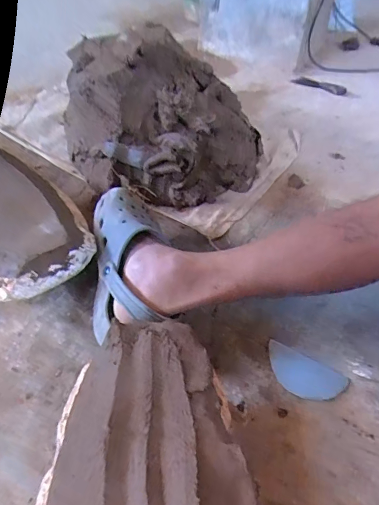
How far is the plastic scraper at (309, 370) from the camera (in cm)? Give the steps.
Opposite edges: (268, 347), (347, 387)
Physical span ≈ 11.8 cm
Span in the image = √((347 − 268)² + (387 − 347)²) = 89 px
Focal length ≈ 400 px
Depth = focal length × physical span ÷ span in the image = 400 × 11.8 ÷ 89 = 53.0 cm
